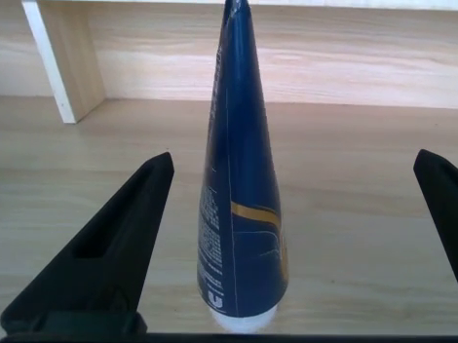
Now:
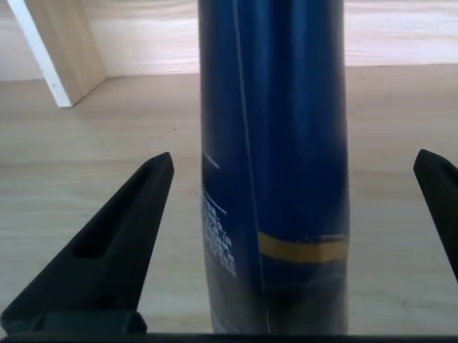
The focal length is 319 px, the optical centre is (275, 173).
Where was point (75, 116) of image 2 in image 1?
[78, 132]
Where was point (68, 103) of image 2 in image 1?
[73, 120]
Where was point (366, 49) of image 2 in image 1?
[332, 90]
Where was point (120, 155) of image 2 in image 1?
[119, 166]
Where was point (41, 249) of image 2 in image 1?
[56, 237]
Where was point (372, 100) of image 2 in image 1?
[332, 133]
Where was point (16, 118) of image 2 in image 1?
[24, 130]
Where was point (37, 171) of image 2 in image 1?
[48, 176]
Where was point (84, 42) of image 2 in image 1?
[89, 68]
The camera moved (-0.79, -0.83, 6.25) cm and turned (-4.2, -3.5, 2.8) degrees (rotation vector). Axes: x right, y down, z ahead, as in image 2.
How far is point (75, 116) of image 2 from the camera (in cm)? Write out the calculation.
Match in image 1: (78, 132)
Lens distortion: small
With the camera's turn undone = (78, 132) rotated by (4.2, 3.5, -2.8) degrees = (100, 119)
Shift in x = 100 - 75 = 25 px
Pixels from centre = 100 - 275 = -175 px
Depth = (focal length · move right - pixels from centre · move ahead) / shift = (319 · (-0.79) - (-175) · 6.25) / 25 = (-252.01 - (-1093.75)) / 25 = 841.74 / 25 = 33.7 cm
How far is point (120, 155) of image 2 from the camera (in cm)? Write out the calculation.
Match in image 1: (119, 166)
Lens distortion: small
With the camera's turn undone = (119, 166) rotated by (4.2, 3.5, -2.8) degrees = (141, 150)
Shift in x = 141 - 120 = 21 px
Pixels from centre = 141 - 275 = -134 px
Depth = (focal length · move right - pixels from centre · move ahead) / shift = (319 · (-0.79) - (-134) · 6.25) / 21 = (-252.01 - (-837.5)) / 21 = 585.49 / 21 = 27.9 cm
